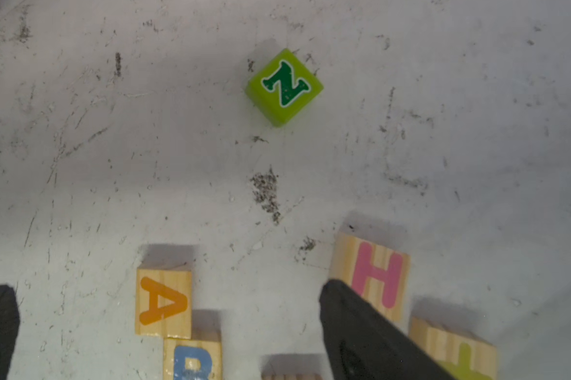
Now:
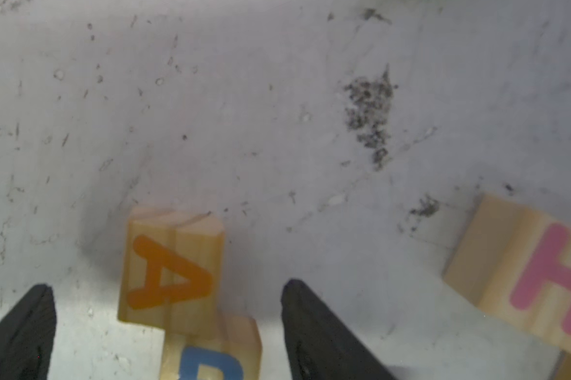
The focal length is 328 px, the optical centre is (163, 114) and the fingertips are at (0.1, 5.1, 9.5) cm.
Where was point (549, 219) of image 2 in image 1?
[360, 240]
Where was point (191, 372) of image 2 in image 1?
[181, 363]
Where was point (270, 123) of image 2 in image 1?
[213, 204]
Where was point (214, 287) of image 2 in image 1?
[189, 305]
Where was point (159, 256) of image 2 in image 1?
[155, 288]
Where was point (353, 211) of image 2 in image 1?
[267, 251]
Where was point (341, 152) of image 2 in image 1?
[255, 216]
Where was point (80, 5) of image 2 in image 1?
[103, 150]
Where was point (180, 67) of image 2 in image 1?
[160, 178]
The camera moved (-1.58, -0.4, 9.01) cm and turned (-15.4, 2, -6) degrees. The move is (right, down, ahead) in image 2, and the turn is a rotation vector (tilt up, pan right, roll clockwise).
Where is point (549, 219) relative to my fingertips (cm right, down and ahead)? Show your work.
Match in image 1: (360, 240)
Lens distortion: small
Corrected for the turn = (360, 240) rotated by (15.4, -2, 6) degrees = (323, 162)
Parallax in x = 323 - 549 = -226 px
Pixels from centre = 323 - 163 = 160 px
Depth = (focal length × move right - pixels from centre × move ahead) / parallax = (328 × (-1.58) - 160 × 9.01) / (-226) = (-518.24 - 1441.6) / (-226) = -1959.84 / (-226) = 8.7 cm
Right of the camera ≈ 10.2 cm
Down from the camera ≈ 2.6 cm
Offset = (right, down, depth) - fingertips = (10.2, 2.6, 8.7) - (0.1, 5.1, 9.5) = (10.1, -2.5, -0.8) cm
Would the fingertips close on that exact spot? no
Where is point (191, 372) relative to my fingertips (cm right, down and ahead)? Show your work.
Match in image 1: (181, 363)
Lens distortion: small
Corrected for the turn = (181, 363) rotated by (15.4, -2, 6) degrees = (150, 245)
Parallax in y = 245 - 372 = -127 px
Pixels from centre = 245 - 114 = 131 px
Depth = (focal length × move down - pixels from centre × move ahead) / parallax = (328 × (-0.4) - 131 × 9.01) / (-127) = (-131.2 - 1180.31) / (-127) = -1311.51 / (-127) = 10.3 cm
Right of the camera ≈ 0.9 cm
Down from the camera ≈ 7.6 cm
Offset = (right, down, depth) - fingertips = (0.9, 7.6, 10.3) - (0.1, 5.1, 9.5) = (0.8, 2.5, 0.8) cm
Would the fingertips close on that exact spot? no
